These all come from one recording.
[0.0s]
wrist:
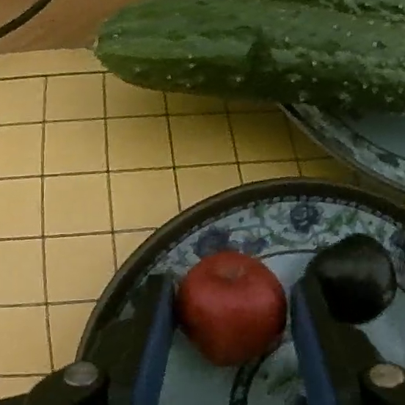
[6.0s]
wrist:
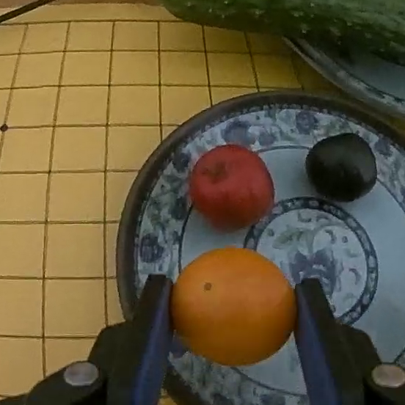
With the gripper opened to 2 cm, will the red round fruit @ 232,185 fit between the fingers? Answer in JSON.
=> {"estimate": false}
